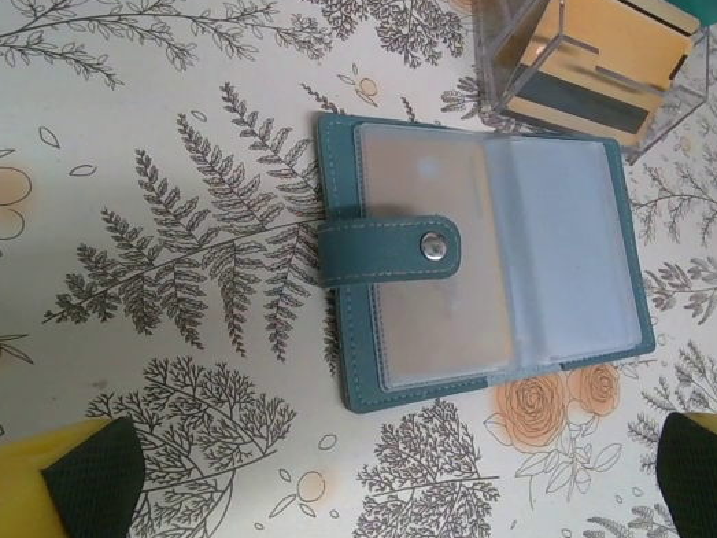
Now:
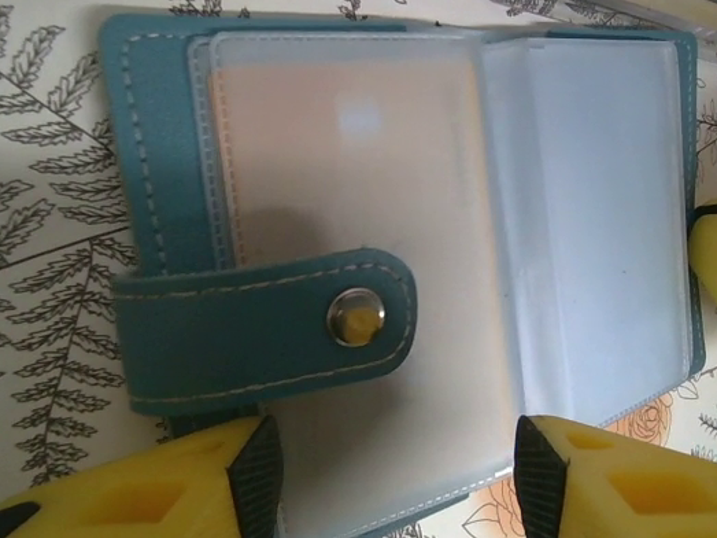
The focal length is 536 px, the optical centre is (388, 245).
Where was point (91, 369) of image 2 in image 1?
[296, 285]
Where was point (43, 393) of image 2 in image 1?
[276, 293]
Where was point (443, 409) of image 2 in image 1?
[470, 333]
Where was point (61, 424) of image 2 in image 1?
[282, 310]
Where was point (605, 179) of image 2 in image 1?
[556, 220]
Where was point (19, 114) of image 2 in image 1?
[273, 164]
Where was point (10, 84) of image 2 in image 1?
[270, 151]
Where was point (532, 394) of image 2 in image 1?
[521, 337]
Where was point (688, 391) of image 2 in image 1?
[631, 373]
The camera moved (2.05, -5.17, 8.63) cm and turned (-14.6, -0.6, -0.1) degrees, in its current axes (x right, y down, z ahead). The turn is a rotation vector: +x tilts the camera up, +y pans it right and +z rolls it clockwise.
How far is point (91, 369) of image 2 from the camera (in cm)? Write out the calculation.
Same point in image 1: (296, 285)
Lens distortion: small
With the camera's turn undone = (296, 285) rotated by (14.6, 0.6, 0.1) degrees = (301, 147)
Parallax in y = 147 − 369 = -222 px
Pixels from centre = 147 − 245 = -98 px
Depth = (focal length × move down − pixels from centre × move ahead) / parallax = (536 × (-5.17) − (-98) × 8.63) / (-222) = (-2771.12 − (-845.74)) / (-222) = -1925.38 / (-222) = 8.7 cm
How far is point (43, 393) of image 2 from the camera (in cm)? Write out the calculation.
Same point in image 1: (276, 293)
Lens distortion: small
With the camera's turn undone = (276, 293) rotated by (14.6, 0.6, 0.1) degrees = (281, 155)
Parallax in x = 281 − 43 = 238 px
Pixels from centre = 281 − 388 = -107 px
Depth = (focal length × move right − pixels from centre × move ahead) / parallax = (536 × 2.05 − (-107) × 8.63) / 238 = (1098.8 − (-923.41)) / 238 = 2022.21 / 238 = 8.5 cm
